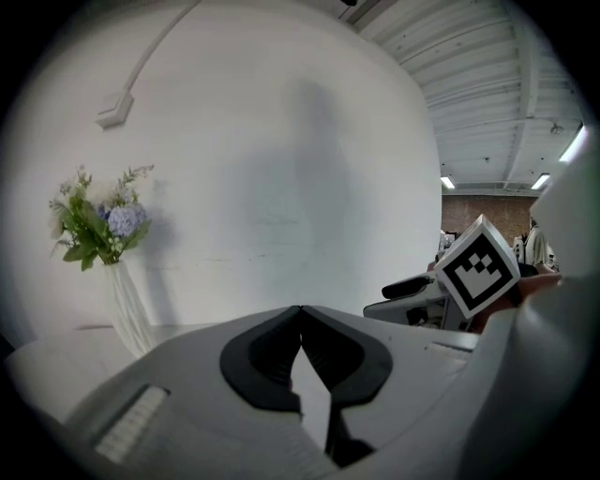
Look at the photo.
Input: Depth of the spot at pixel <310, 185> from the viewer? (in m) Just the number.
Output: 0.380
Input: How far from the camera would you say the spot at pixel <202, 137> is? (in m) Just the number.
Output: 0.249
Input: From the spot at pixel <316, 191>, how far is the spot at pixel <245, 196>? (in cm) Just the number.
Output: 19.6
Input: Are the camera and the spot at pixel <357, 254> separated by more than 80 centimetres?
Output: No.
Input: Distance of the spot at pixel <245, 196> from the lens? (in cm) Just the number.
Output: 31.4
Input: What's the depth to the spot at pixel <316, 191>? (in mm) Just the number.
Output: 390
